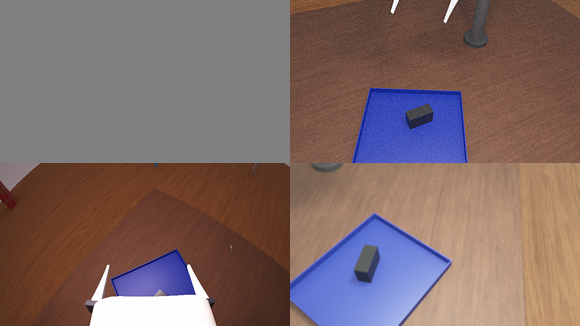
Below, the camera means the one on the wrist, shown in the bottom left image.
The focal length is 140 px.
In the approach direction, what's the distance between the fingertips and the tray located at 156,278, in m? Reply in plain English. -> The tray located at 156,278: 0.210 meters.
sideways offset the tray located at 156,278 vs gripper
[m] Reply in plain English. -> Should be 0.039 meters to the right.
